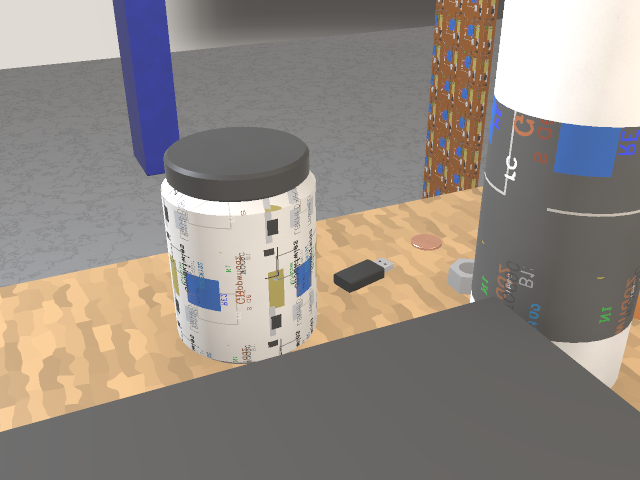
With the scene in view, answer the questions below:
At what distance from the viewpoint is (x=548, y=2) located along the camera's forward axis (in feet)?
0.951

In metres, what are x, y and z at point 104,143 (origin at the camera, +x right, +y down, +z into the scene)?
(-0.969, -0.434, 3.089)

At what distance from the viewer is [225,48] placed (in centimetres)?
479.6

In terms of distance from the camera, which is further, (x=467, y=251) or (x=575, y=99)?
(x=467, y=251)

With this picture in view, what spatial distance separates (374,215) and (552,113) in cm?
28.0

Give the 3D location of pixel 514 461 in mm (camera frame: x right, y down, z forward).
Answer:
(74, 84, 261)

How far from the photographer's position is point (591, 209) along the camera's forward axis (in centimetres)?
31.7

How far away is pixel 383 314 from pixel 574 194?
166 millimetres

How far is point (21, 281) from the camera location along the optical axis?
203.4 centimetres

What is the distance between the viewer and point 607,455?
26.3 cm

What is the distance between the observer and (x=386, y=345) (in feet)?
1.068

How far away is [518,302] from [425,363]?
0.235 ft

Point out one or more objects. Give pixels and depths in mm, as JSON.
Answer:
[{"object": "plug", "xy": [362, 274], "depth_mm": 475}, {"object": "jar", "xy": [241, 242], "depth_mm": 358}]

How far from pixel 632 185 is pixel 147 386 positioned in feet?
0.891

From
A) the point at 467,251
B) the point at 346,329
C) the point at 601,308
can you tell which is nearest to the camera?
the point at 601,308

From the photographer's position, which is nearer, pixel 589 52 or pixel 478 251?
pixel 589 52

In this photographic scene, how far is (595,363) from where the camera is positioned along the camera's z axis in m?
0.361

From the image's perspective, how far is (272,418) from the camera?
282 mm
